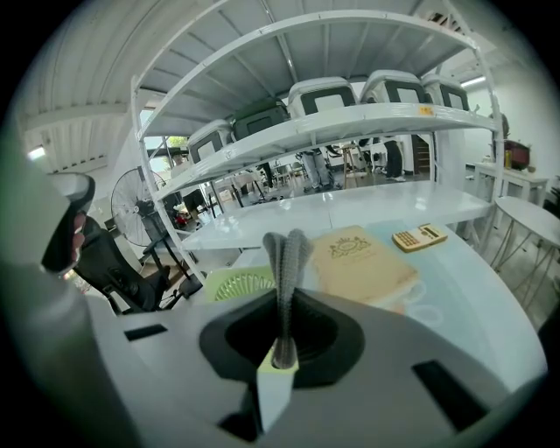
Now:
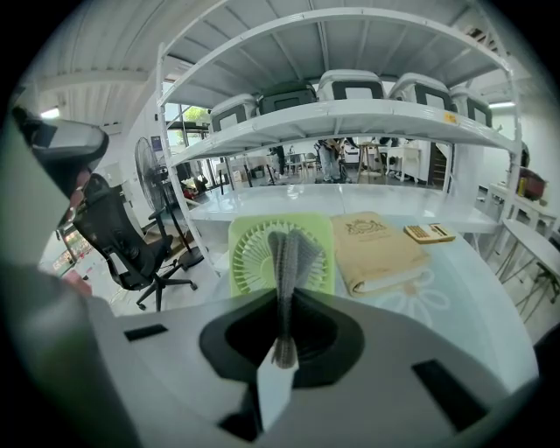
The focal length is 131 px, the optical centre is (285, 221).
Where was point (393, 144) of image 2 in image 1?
[374, 141]
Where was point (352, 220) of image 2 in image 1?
[336, 239]
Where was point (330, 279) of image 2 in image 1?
hidden
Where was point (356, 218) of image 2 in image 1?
[340, 236]
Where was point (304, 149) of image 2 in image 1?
[288, 160]
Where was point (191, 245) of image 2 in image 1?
[188, 272]
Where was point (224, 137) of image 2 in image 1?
[203, 168]
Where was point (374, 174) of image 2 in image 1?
[360, 174]
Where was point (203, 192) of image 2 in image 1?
[196, 215]
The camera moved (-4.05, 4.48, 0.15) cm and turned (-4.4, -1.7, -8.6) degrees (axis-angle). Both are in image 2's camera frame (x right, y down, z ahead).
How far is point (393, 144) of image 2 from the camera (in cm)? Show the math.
Same point in image 1: (374, 141)
Lens distortion: too large to triangulate
Estimated depth ≈ 286.8 cm
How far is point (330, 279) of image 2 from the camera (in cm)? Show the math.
Same point in image 1: hidden, so can't triangulate
Estimated depth ≈ 13.4 cm
